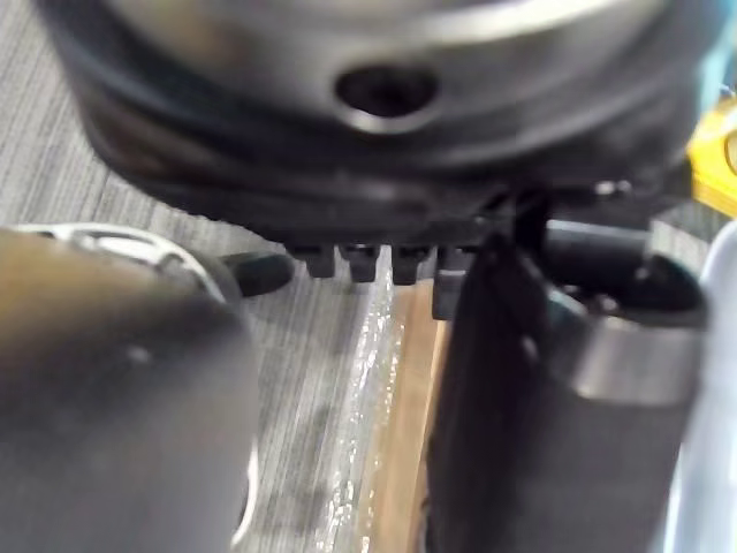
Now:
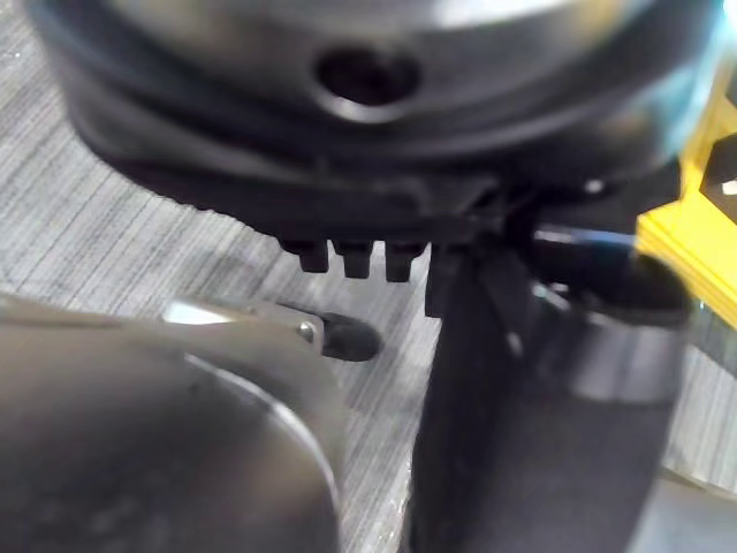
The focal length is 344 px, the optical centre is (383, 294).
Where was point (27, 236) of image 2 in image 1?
out of view
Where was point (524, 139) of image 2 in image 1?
moved
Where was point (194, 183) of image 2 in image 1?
on the gripper
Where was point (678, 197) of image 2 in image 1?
moved
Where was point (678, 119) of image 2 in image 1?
moved
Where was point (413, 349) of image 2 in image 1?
hidden
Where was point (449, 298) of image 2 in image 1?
on the gripper
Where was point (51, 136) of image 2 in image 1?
out of view
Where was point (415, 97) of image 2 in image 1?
moved
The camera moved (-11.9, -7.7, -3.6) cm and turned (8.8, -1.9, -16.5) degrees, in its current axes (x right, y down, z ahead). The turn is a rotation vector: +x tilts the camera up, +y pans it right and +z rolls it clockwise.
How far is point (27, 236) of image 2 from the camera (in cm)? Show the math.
In image 1: out of view, so can't triangulate
Estimated depth ≈ 48.7 cm
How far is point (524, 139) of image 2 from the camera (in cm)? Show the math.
In image 1: it moved, so can't triangulate
Estimated depth ≈ 4.6 cm
